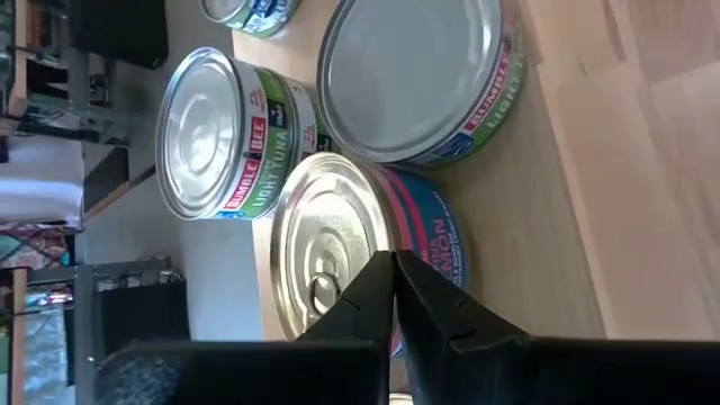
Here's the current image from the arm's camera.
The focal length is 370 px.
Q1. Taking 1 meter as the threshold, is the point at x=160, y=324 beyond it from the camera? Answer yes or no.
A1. yes

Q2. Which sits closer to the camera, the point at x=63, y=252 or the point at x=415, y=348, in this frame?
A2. the point at x=415, y=348

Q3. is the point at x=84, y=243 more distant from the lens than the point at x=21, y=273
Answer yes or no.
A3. yes

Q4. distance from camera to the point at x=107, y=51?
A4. 2.56 meters

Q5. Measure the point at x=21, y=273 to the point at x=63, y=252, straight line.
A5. 2.23 meters

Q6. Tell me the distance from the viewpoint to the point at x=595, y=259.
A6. 0.25 meters

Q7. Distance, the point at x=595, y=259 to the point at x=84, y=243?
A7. 5.06 meters

